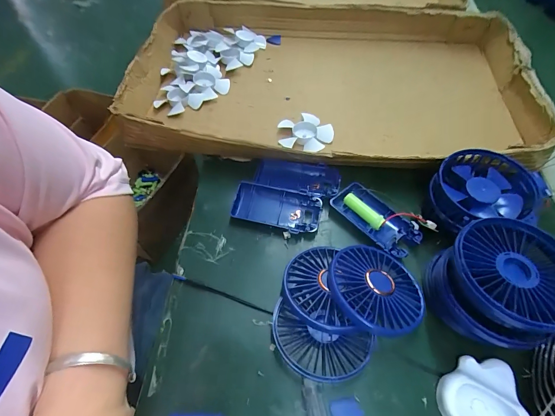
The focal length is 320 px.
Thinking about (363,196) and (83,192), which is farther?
(363,196)

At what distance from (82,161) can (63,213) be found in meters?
0.048

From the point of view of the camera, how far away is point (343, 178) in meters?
0.396

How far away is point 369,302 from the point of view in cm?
26.4

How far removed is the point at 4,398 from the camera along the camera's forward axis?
0.176 metres

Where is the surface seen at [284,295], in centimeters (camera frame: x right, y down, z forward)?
(0.6, 7.9, 28.5)

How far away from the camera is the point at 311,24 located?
0.541 m

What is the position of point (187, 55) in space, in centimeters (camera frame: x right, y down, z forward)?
(-13.6, -23.1, 47.8)

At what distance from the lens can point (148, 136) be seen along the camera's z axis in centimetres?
38.6

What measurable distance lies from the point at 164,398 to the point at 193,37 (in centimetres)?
52.3

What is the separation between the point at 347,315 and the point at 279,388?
0.081 m

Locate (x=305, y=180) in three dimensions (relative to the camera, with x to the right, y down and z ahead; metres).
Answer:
(0.033, -0.033, 0.379)

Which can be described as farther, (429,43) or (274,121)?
(429,43)

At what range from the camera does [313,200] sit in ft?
1.120

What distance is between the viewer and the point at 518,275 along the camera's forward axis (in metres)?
0.230

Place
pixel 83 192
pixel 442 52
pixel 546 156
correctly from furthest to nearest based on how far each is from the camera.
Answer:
1. pixel 442 52
2. pixel 546 156
3. pixel 83 192

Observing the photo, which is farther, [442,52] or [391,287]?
[442,52]

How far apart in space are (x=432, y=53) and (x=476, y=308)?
460mm

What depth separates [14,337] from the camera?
18.6 centimetres

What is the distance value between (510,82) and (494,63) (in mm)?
55

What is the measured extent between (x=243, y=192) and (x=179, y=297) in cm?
12.6

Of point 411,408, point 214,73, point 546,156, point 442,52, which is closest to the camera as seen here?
point 411,408

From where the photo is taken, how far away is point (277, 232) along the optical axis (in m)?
0.339
